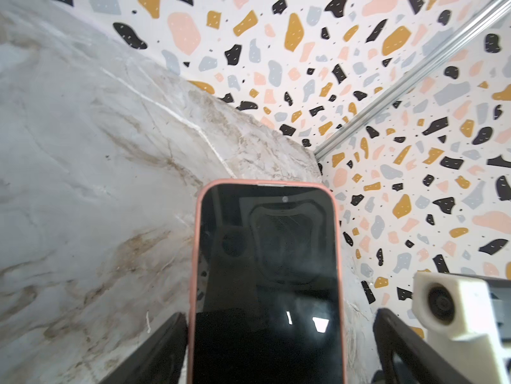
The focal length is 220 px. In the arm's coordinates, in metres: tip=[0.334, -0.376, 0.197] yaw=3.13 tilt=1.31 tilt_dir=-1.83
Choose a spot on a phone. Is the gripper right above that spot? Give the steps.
Phone: at (266, 266)
Where the gripper would land: (267, 330)
Error right in the picture ≈ -0.009 m
Error up in the picture ≈ 0.022 m
Picture right, in the arm's axes = (cos(yaw), sin(yaw)) = (cos(3.13), sin(3.13)) = (-1.000, 0.012)
Picture up, in the arm's axes = (-sin(yaw), cos(yaw)) = (-0.012, -1.000)
Move = error right · picture right + error up · picture up = -0.009 · (-1.000, 0.012) + 0.022 · (-0.012, -1.000) = (0.009, -0.022) m
New position = tip + move = (0.334, -0.376) + (0.009, -0.022) = (0.343, -0.398) m
Distance to move = √(0.009² + (-0.022)²) = 0.024 m
Lined up (within 0.02 m)? 0.024 ≥ 0.02, so no
